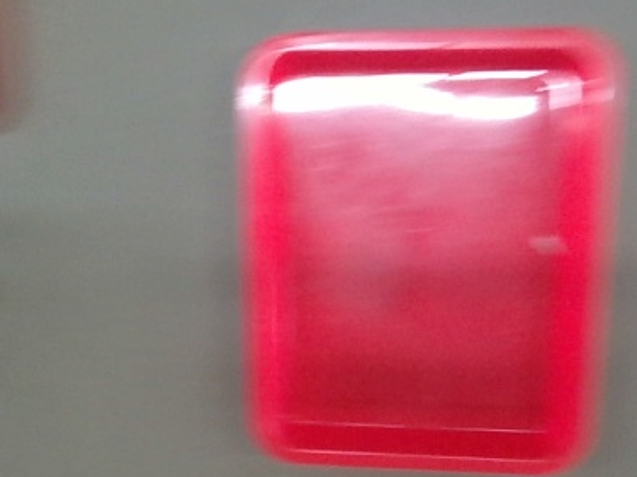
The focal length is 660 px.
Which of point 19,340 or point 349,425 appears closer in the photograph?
point 349,425

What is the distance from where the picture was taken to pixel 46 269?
56.7 cm

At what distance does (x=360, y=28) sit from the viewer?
0.507 m

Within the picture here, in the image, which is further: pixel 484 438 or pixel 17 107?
pixel 17 107

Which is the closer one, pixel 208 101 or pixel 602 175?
pixel 602 175

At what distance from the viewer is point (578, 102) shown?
482mm

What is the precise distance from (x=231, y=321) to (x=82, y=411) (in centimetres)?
16.4

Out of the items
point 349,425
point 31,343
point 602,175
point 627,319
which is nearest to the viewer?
point 602,175

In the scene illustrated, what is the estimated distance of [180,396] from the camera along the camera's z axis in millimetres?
563

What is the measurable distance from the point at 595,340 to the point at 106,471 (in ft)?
1.432

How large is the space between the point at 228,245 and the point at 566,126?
0.278 metres

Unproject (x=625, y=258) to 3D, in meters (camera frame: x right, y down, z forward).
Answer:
(0.236, 0.016, 0.496)

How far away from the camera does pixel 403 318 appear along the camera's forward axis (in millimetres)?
525

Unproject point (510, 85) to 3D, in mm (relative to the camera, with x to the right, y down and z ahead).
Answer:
(143, -113, 493)

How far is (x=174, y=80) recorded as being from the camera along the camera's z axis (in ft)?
1.747

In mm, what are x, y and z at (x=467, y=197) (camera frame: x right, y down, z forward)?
(115, -31, 507)

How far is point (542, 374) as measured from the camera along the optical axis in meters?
0.513

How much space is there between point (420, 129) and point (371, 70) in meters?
0.058

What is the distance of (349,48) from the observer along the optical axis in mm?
485

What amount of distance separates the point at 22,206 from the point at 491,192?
1.270ft

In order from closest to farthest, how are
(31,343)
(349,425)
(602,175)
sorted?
(602,175)
(349,425)
(31,343)

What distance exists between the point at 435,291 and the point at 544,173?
4.78 inches

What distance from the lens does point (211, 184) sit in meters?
0.538
